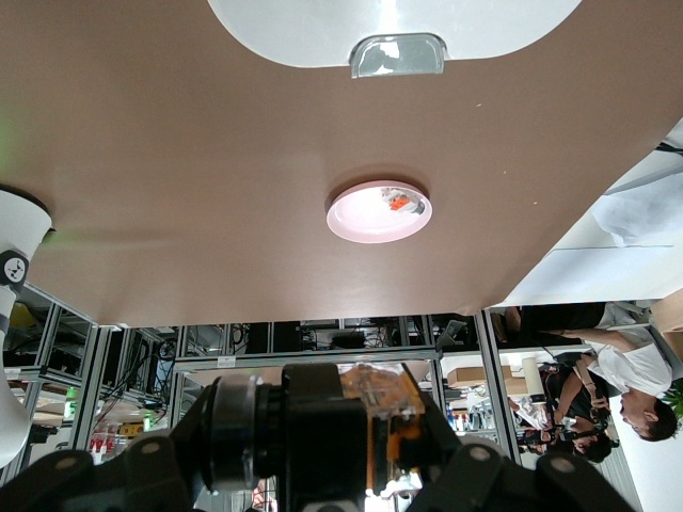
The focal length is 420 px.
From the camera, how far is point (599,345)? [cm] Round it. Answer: The depth is 214 centimetres.
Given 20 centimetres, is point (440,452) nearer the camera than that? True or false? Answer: True
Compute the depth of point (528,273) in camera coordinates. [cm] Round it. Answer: Its depth is about 104 centimetres.
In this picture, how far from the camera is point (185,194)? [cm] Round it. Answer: Estimated at 67 centimetres.
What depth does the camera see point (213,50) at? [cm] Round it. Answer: The camera is 44 centimetres from point (213,50).
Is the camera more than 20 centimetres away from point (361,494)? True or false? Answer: False
